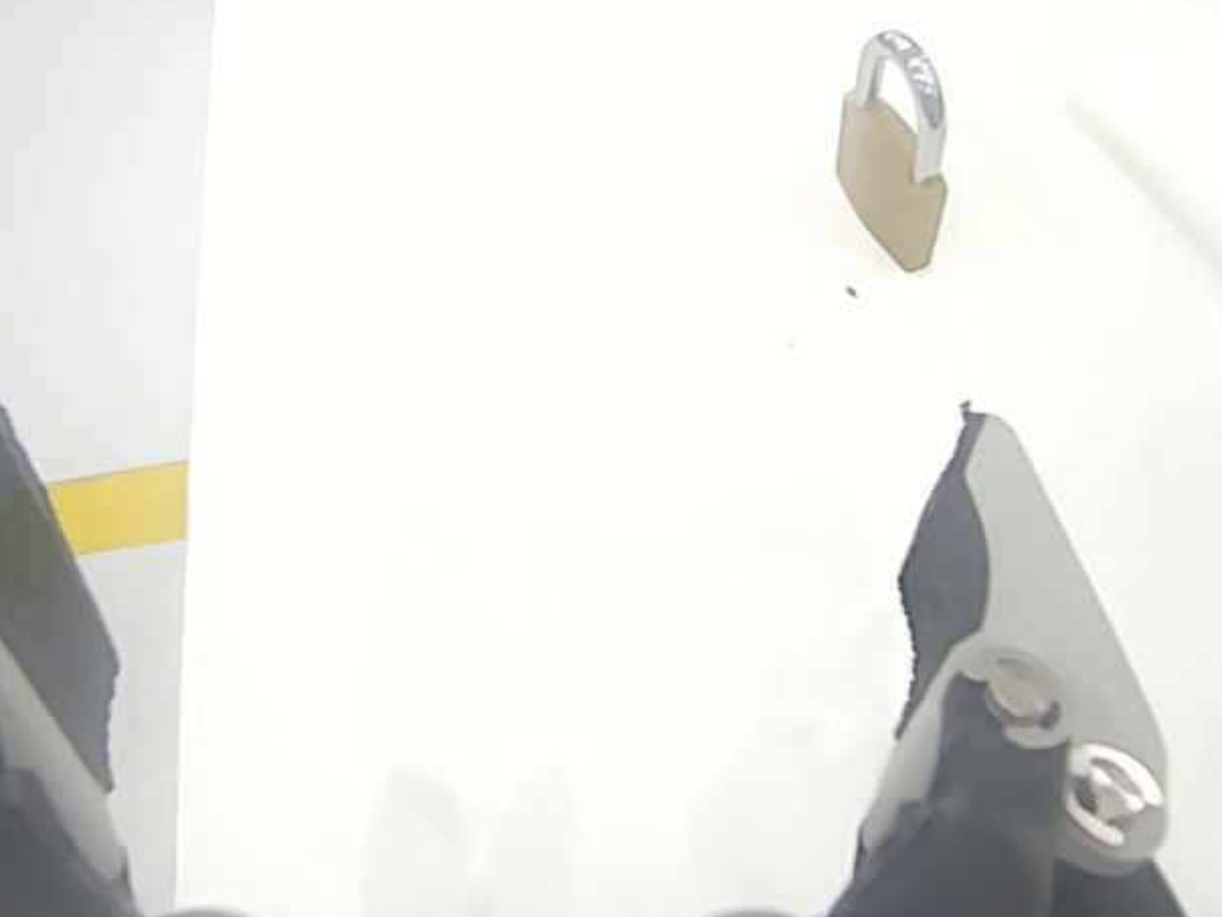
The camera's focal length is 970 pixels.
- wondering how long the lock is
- 64 mm
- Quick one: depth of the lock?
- 260 mm
